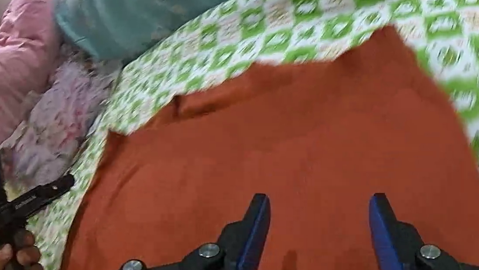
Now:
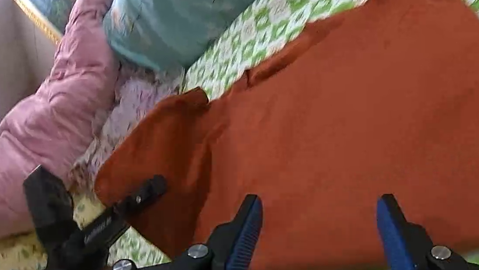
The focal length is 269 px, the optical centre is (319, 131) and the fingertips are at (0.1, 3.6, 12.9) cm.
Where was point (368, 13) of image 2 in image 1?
[331, 80]
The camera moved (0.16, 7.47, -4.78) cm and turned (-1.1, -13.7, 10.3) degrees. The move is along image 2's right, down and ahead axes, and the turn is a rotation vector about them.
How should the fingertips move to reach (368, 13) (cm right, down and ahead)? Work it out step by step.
In image 1: (331, 80)
Lens distortion: too large to triangulate
Depth by eye ≈ 27.3 cm
Right of the camera ≈ 5.5 cm
Down from the camera ≈ -13.1 cm
Offset = (right, down, depth) - fingertips = (5.5, -13.1, 27.3) - (0.1, 3.6, 12.9) = (5.4, -16.7, 14.4) cm
Would closing now pinch that exact spot? no
